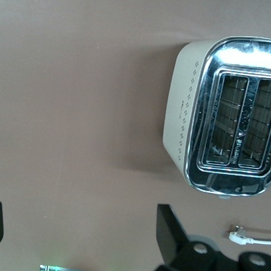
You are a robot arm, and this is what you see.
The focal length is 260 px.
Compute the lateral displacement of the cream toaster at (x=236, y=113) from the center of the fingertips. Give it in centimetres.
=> 23.0 centimetres to the right.
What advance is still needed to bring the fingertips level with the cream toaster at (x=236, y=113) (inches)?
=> 9.8 inches.
